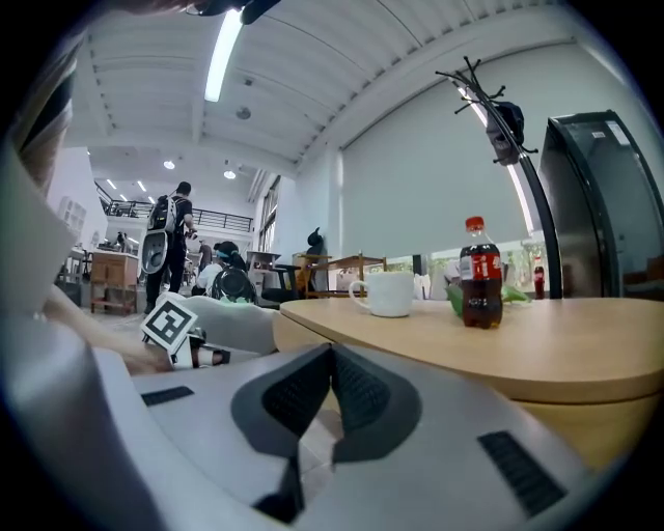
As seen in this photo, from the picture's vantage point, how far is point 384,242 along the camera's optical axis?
58.27 inches

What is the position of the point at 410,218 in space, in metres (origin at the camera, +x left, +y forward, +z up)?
(-0.668, 1.273, 0.423)

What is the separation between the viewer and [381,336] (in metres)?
0.18

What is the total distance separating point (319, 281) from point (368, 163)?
1.60m

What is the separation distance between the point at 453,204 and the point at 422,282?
0.65m

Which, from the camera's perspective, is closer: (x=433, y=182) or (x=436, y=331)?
(x=436, y=331)

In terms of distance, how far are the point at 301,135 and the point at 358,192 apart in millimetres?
1656

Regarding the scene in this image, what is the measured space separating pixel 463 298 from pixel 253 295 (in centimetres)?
129.1

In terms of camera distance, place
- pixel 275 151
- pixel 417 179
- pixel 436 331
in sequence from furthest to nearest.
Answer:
pixel 275 151 > pixel 417 179 > pixel 436 331

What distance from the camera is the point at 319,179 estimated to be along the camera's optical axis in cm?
222.0

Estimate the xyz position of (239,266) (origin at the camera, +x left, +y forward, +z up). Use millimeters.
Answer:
(825, 1226, 0)

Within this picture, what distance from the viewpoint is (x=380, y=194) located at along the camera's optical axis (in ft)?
5.11

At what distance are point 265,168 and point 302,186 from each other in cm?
87.5

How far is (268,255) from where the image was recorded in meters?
2.68

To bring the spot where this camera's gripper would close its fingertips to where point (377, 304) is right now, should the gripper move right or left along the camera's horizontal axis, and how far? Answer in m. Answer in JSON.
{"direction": "right", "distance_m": 0.091}

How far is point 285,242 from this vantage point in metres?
3.10

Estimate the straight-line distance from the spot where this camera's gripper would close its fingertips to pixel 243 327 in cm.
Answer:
88.3

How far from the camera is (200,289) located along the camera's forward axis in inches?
45.34

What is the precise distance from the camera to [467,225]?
0.20 metres

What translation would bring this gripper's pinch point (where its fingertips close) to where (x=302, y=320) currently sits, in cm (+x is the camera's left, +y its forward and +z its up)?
(5.9, 19.9, -6.0)

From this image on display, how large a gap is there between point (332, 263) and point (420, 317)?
32.27 inches

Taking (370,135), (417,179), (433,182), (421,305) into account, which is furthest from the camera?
(370,135)

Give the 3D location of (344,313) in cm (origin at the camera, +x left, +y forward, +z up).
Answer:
(-2.3, 35.1, -11.0)

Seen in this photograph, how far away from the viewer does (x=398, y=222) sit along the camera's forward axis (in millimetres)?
1365

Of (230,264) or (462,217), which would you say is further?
(230,264)

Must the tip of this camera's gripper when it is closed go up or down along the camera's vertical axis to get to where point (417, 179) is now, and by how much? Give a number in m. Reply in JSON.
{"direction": "up", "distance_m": 0.835}
